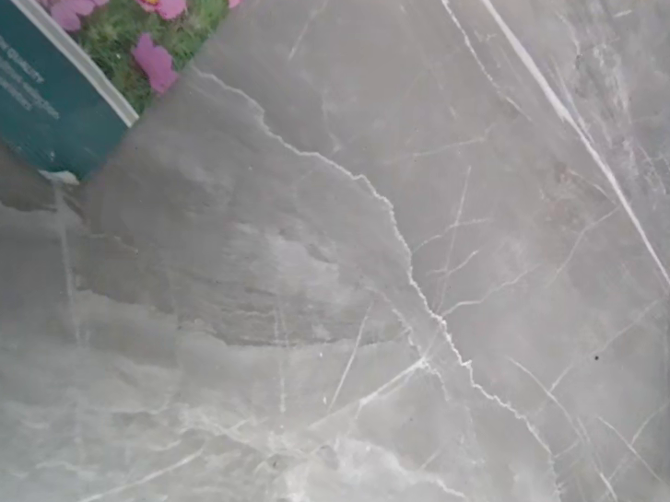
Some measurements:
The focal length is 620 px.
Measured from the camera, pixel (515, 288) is 23.4 cm away.
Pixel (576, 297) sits 25.3 cm from the camera.
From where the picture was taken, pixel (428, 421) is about 20.7 cm away.
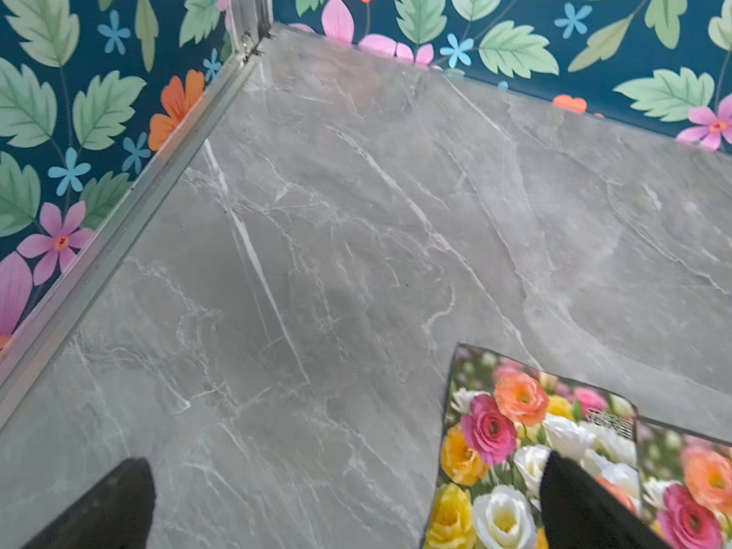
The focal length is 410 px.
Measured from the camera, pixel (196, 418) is 23.5 cm away.
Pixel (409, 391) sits 25.3 cm from the camera.
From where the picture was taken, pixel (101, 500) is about 7.9 cm away.
